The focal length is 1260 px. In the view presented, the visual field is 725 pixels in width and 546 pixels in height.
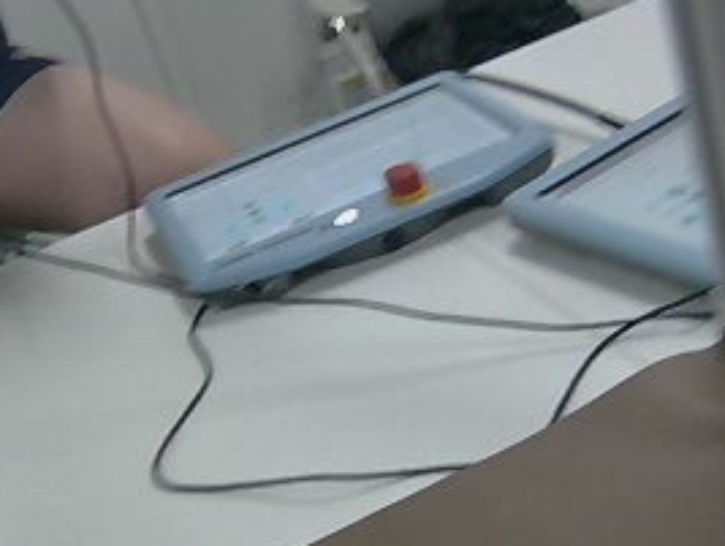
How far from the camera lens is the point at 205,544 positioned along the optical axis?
67.5 centimetres

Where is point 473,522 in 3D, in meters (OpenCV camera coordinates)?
(0.042, 0.094, 0.468)

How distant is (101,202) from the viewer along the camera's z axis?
117.1cm

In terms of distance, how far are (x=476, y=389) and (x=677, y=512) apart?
0.295 meters

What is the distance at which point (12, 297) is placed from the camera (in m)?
1.027

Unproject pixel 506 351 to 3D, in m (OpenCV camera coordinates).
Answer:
(0.087, 0.048, 0.762)

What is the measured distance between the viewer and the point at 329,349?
2.687ft

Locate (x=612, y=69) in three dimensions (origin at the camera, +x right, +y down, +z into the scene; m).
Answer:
(0.213, -0.173, 1.100)

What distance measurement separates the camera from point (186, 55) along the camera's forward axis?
232.9 cm

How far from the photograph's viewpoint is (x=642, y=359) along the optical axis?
719 mm

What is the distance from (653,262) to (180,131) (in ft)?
1.847

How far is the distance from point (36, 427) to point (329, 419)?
215mm

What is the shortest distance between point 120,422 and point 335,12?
1.379 meters

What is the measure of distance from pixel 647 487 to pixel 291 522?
263 mm

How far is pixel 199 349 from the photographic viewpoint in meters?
0.865

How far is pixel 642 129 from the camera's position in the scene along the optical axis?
90.5 centimetres

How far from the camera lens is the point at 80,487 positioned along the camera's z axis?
29.66 inches
